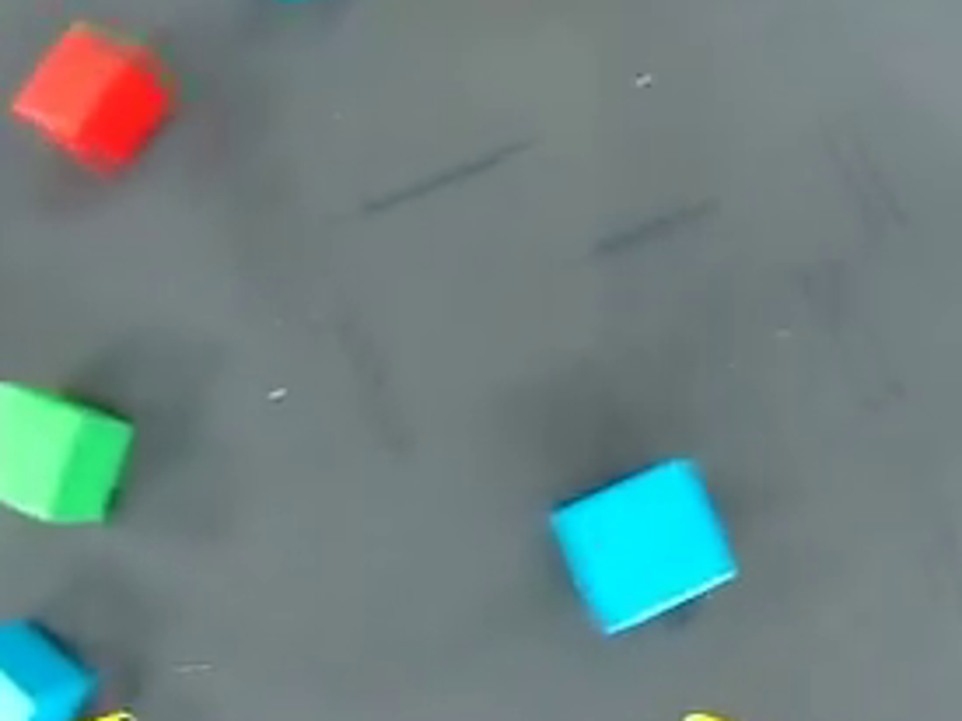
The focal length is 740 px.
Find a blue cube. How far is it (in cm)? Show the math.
Position in the image: (641, 544)
Edges: (618, 485), (671, 607)
Apparent size = sqrt((671 - 618)^2 + (607 - 485)^2) = 133 px
Physical size ≈ 3.0 cm
Depth = focal length * physical size / apparent size = 740 * 3.0 / 133 = 16.7 cm
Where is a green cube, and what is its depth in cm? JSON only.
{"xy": [50, 456], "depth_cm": 16.7}
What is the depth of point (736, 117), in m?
0.189
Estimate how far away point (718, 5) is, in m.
0.192
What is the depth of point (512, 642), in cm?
18.6
